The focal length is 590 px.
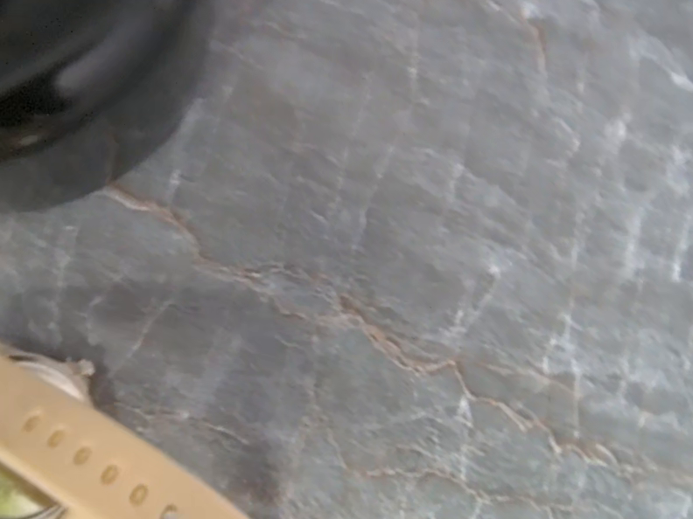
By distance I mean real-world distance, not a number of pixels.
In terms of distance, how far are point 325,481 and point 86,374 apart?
2.33 inches

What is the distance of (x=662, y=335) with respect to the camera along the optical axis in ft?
0.54

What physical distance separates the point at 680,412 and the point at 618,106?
74 millimetres

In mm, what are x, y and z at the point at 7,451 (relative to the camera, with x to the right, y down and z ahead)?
(-61, 32, 96)

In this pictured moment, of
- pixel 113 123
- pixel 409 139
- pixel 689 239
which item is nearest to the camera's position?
pixel 113 123

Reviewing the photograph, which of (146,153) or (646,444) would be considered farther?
(646,444)

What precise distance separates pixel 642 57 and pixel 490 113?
0.145ft

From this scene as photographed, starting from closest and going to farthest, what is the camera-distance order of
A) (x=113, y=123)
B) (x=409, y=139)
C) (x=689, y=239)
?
1. (x=113, y=123)
2. (x=409, y=139)
3. (x=689, y=239)

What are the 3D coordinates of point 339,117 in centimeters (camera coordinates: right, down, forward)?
(-0.3, -3.1, 14.2)

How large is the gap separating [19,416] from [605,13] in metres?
0.16

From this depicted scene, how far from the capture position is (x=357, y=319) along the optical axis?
5.51 inches

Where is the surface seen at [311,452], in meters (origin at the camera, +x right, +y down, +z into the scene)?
(-0.009, 0.042, 0.135)

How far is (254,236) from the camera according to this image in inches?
5.29

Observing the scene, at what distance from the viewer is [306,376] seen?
0.444 feet

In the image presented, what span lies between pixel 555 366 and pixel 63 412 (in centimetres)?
11.5

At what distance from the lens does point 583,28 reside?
0.534 ft

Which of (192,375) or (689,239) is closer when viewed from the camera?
(192,375)

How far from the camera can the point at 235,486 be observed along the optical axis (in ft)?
0.42

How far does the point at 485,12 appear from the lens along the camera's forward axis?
0.509ft

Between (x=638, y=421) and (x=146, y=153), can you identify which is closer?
(x=146, y=153)

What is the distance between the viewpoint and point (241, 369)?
13.1cm

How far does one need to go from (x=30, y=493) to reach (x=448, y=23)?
136 mm

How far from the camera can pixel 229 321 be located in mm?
131
